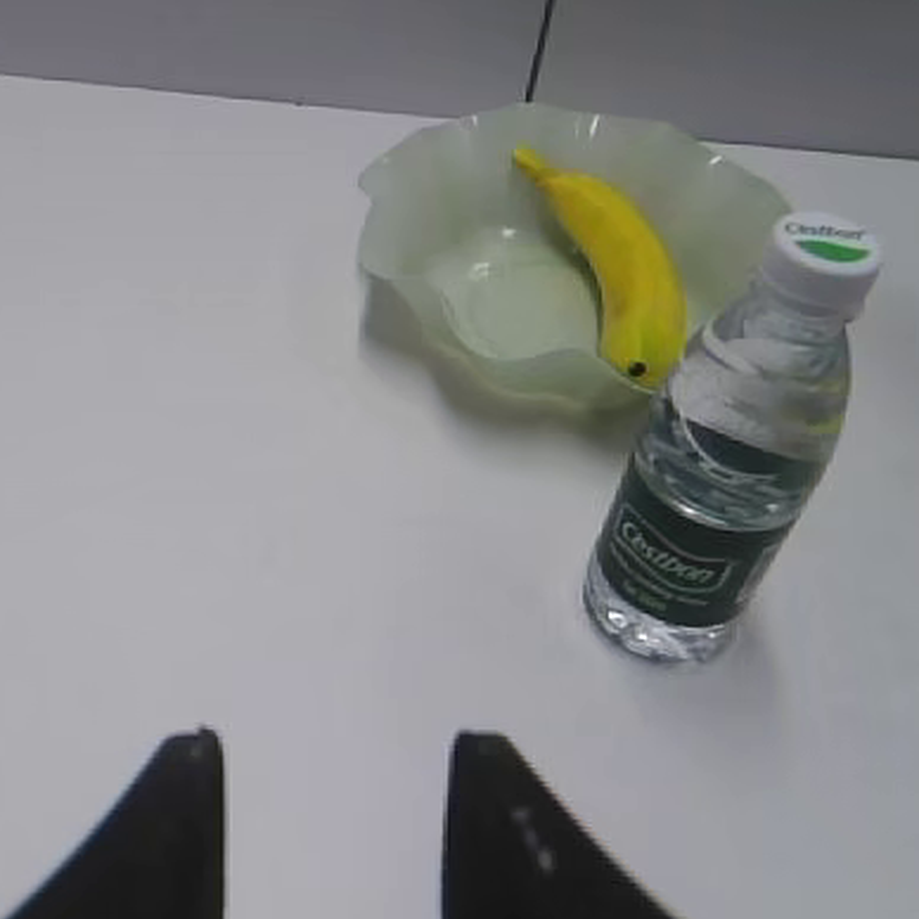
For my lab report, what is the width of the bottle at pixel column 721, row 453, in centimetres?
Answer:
~6 centimetres
